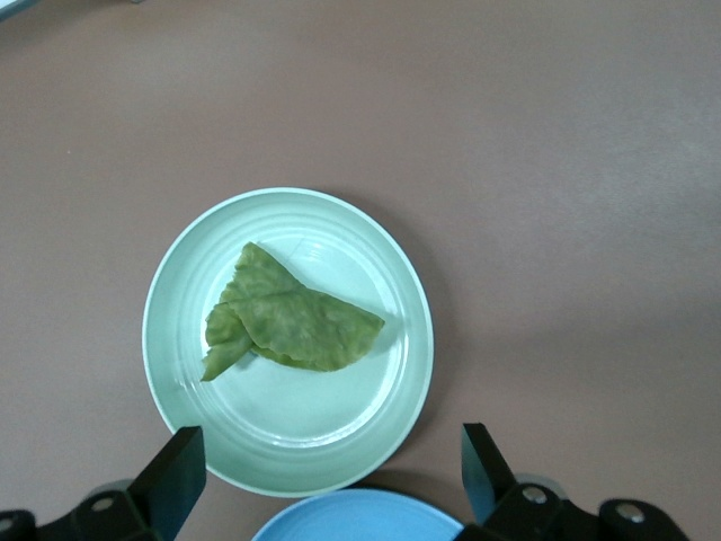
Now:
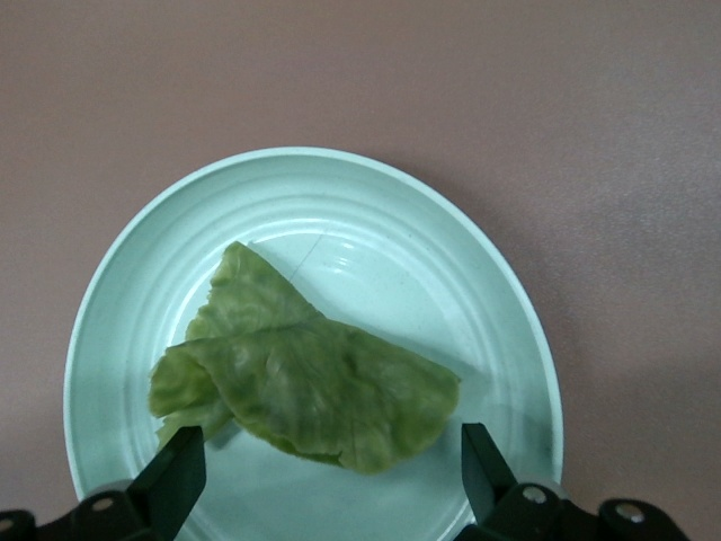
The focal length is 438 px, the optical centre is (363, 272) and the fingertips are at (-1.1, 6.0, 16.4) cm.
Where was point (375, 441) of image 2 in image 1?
[335, 353]
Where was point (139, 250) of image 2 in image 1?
[187, 247]
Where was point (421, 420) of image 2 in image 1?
[360, 342]
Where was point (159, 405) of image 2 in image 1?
[210, 338]
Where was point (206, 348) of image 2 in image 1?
[239, 304]
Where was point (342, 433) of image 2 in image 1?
[317, 349]
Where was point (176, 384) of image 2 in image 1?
[220, 326]
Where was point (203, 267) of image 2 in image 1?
[227, 258]
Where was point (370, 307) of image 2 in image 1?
[332, 281]
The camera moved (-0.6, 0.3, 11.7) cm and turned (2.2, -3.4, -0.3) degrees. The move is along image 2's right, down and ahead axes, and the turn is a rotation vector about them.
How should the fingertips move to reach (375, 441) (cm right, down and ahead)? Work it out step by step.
Match in image 1: (335, 353)
Lens distortion: small
Without the rotation = (335, 353) rotated by (-2.2, 3.4, 0.3) degrees = (360, 370)
Shift in y = 370 − 441 = -71 px
Pixels from centre = 370 − 272 = 98 px
Depth = (focal length × move down − pixels from centre × move ahead) / shift = (438 × 0.3 − 98 × 11.7) / (-71) = (131.4 − 1146.6) / (-71) = -1015.2 / (-71) = 14.3 cm
Right of the camera = (x − centre x) × depth / focal length = (375 − 363) × 14.3 / 438 = 0.4 cm
Down from the camera = (y − centre y) × depth / focal length = (441 − 272) × 14.3 / 438 = 5.5 cm
Offset = (right, down, depth) − fingertips = (0.4, 5.5, 14.3) − (-1.1, 6.0, 16.4) = (1.5, -0.5, -2.1) cm
If I closed now, would that point be between the fingertips? yes
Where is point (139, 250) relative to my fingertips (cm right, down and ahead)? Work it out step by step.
Match in image 1: (187, 247)
Lens distortion: small
Without the rotation = (187, 247) rotated by (-2.2, 3.4, 0.3) degrees = (217, 263)
Shift in x = 217 − 139 = 78 px
Pixels from centre = 217 − 363 = -146 px
Depth = (focal length × move right − pixels from centre × move ahead) / shift = (438 × (-0.6) − (-146) × 11.7) / 78 = (-262.8 − (-1708.2)) / 78 = 1445.4 / 78 = 18.5 cm
Right of the camera = (x − centre x) × depth / focal length = (139 − 363) × 18.5 / 438 = -9.5 cm
Down from the camera = (y − centre y) × depth / focal length = (250 − 272) × 18.5 / 438 = -0.9 cm
Offset = (right, down, depth) − fingertips = (-9.5, -0.9, 18.5) − (-1.1, 6.0, 16.4) = (-8.4, -6.9, 2.1) cm
If I closed now, would that point be between the fingertips? no
